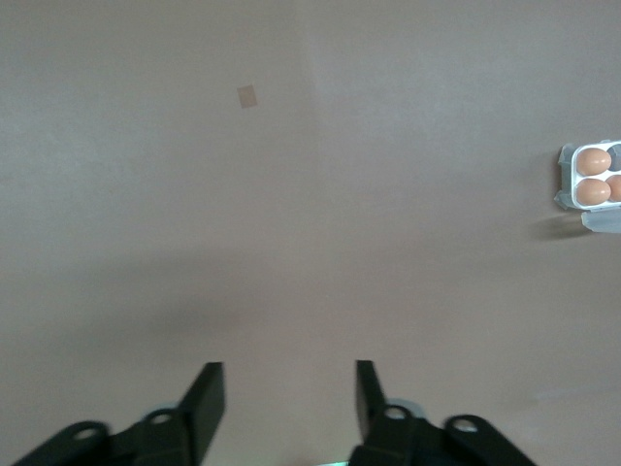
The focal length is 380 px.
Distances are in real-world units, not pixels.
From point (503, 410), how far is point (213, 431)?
678mm

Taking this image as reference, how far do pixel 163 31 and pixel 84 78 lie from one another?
0.435 ft

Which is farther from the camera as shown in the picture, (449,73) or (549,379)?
(549,379)

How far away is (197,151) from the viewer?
56.4 cm

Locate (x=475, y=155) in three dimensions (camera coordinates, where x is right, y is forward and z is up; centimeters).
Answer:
(25.4, 58.7, 12.8)

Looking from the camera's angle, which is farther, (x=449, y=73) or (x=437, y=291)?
(x=437, y=291)

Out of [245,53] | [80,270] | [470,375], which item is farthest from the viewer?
[470,375]

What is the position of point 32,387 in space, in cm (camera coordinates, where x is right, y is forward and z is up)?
(-46.2, 61.3, -24.8)

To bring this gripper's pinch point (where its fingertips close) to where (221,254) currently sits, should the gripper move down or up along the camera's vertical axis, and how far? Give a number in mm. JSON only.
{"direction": "up", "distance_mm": 35}

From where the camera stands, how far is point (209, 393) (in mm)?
137

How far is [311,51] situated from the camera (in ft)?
1.798

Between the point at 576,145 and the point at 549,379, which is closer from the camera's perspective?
the point at 576,145

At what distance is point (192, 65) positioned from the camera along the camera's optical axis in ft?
1.781

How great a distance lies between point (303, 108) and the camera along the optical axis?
561 mm

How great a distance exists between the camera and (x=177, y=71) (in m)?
0.543

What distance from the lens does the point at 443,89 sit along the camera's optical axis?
567 mm

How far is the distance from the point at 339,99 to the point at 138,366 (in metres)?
0.535

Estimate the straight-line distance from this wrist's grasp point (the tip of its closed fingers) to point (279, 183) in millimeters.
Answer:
440

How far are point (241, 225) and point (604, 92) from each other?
0.602 metres

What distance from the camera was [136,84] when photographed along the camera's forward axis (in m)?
0.543

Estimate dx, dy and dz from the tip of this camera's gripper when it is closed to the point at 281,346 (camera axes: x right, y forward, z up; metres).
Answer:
(-0.042, 0.459, -0.118)

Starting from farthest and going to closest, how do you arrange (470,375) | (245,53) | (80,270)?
(470,375) > (80,270) > (245,53)

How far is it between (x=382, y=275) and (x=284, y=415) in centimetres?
29.5

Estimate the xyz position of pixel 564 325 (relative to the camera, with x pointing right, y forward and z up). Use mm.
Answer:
(434, 644, -153)

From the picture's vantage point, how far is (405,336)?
2.075ft

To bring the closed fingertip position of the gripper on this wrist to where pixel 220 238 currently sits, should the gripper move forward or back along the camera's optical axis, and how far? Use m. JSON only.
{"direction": "forward", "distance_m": 0.424}

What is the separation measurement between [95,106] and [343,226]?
0.408 meters
